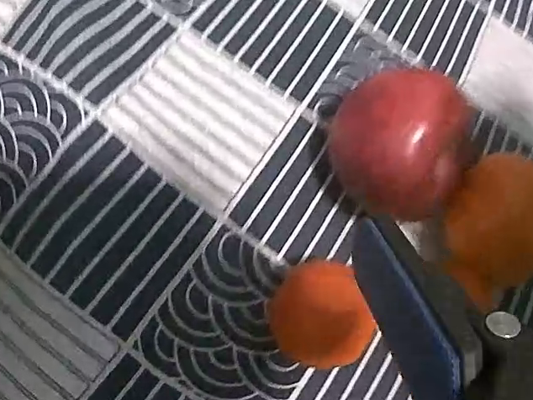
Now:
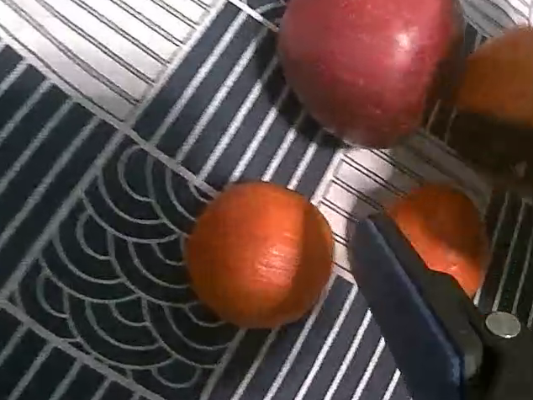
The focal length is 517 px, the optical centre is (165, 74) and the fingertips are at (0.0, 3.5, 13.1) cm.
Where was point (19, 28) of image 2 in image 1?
[140, 137]
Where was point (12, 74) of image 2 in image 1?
[135, 175]
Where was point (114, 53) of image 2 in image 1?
[213, 158]
